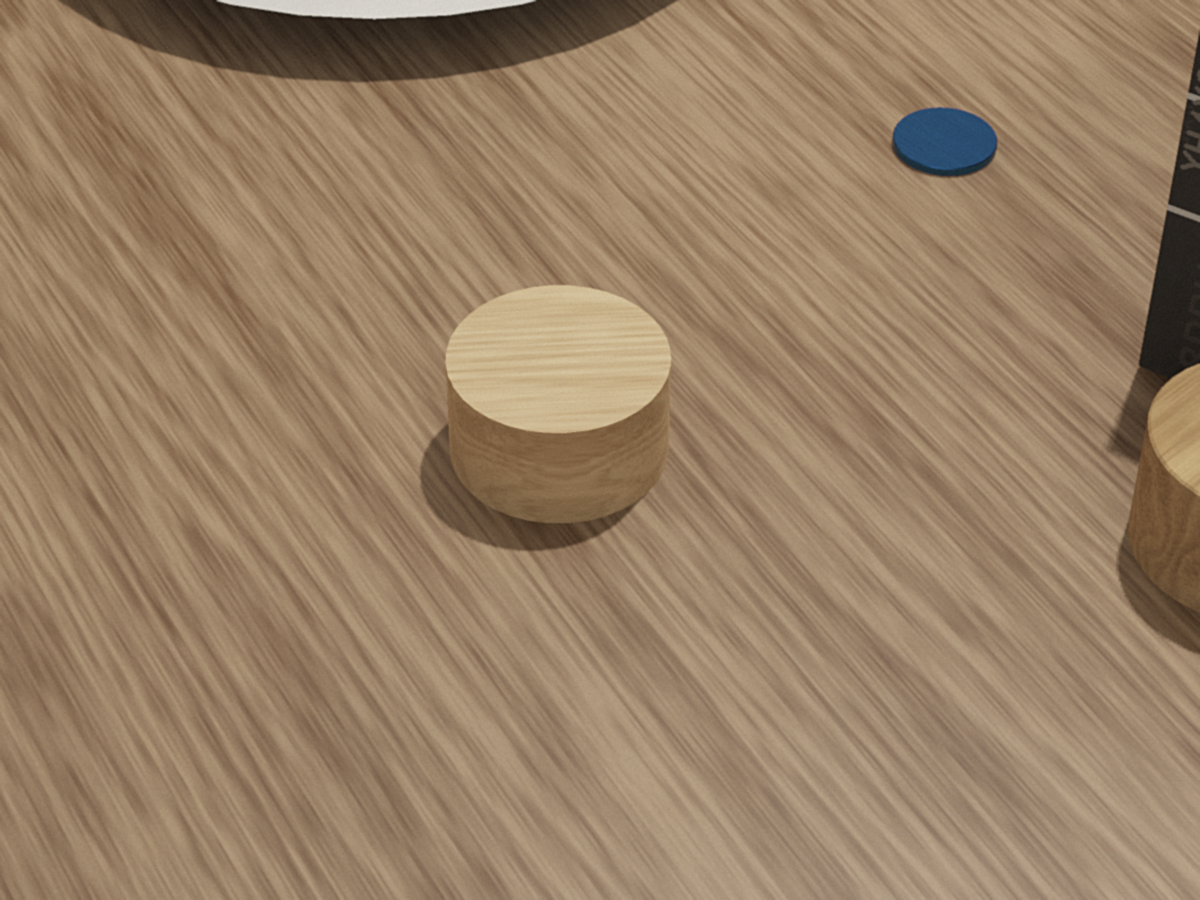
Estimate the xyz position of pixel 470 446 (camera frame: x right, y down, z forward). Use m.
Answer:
(-0.022, -0.001, 0.462)

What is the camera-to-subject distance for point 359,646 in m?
0.443

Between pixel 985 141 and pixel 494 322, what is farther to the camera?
pixel 985 141

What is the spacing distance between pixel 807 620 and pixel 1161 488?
0.062m

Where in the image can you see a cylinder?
(558, 403)

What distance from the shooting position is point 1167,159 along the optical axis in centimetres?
54.1

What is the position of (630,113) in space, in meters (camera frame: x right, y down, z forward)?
(0.006, -0.069, 0.552)

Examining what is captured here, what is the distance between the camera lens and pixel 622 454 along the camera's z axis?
458mm

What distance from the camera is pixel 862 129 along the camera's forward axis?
549mm

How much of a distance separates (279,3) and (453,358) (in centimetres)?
12.7

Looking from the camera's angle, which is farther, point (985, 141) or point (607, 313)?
point (985, 141)

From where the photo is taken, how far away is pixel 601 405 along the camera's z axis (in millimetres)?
455

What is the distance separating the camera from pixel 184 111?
0.553 metres

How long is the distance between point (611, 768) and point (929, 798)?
0.050 metres

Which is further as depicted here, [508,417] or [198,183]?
[198,183]

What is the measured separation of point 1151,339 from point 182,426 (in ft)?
0.575

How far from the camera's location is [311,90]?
21.98 inches

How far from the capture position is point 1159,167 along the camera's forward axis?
1.770ft
